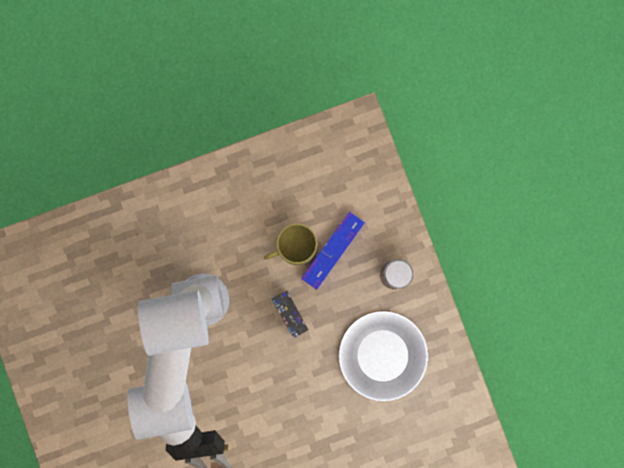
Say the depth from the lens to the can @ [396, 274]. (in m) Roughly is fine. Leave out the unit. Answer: 2.3
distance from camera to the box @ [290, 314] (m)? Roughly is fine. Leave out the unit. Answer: 2.3
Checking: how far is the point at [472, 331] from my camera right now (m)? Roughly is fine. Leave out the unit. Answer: 3.4
